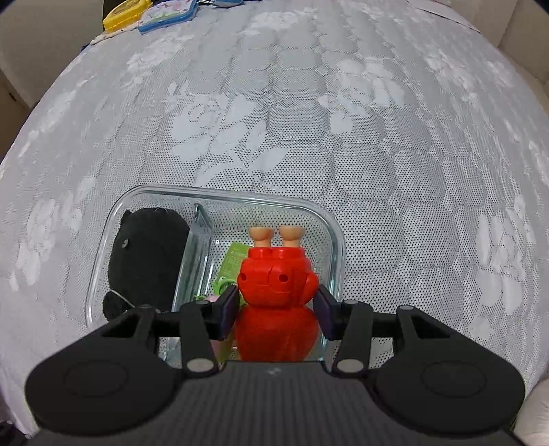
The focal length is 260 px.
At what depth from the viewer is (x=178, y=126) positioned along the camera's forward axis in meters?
0.28

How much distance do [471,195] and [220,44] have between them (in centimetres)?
46.4

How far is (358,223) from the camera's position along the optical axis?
9.05 inches

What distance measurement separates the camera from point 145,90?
0.32 metres

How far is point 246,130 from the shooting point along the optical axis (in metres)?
0.28

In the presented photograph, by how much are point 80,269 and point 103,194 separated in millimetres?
92

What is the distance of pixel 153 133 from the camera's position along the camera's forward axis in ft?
0.93

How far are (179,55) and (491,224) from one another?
54.8 centimetres

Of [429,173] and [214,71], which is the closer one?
[429,173]

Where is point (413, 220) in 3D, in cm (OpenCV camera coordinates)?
(13.8, -1.3, 23.0)

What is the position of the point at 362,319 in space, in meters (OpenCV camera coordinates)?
(0.030, 0.030, 0.082)

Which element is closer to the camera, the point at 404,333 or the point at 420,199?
the point at 404,333

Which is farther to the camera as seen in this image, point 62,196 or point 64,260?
point 62,196

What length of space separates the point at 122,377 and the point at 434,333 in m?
0.09

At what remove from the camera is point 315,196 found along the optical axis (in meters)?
0.24

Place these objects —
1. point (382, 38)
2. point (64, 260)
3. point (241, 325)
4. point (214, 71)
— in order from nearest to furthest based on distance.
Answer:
point (241, 325)
point (64, 260)
point (214, 71)
point (382, 38)

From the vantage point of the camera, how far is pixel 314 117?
28.1 cm

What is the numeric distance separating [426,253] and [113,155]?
1.249 ft

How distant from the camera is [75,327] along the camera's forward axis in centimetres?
19.7

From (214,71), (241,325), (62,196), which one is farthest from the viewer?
(214,71)

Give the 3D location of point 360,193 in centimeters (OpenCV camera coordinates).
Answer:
(8.4, -3.9, 24.1)

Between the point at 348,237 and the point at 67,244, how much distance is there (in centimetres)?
31.5

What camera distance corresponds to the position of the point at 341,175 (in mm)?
250
